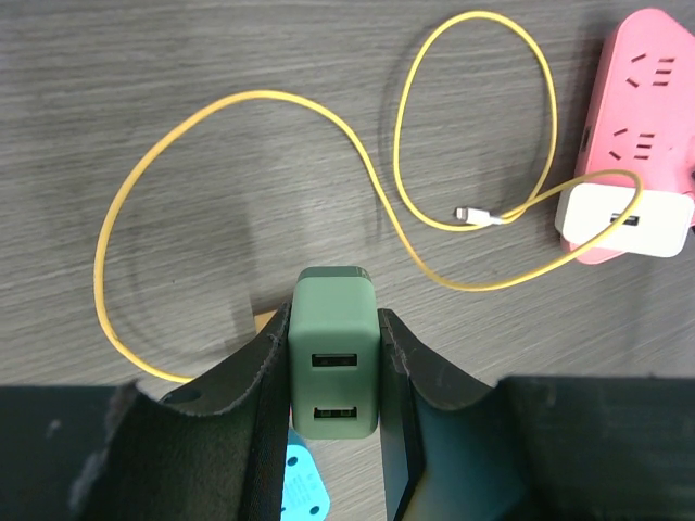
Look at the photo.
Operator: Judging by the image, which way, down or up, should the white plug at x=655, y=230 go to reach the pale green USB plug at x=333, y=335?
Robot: down
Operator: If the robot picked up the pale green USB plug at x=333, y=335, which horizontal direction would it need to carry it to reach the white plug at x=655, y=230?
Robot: right
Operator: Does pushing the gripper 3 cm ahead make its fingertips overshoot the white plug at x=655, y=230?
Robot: No
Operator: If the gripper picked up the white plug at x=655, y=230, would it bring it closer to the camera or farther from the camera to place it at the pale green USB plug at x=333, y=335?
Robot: closer
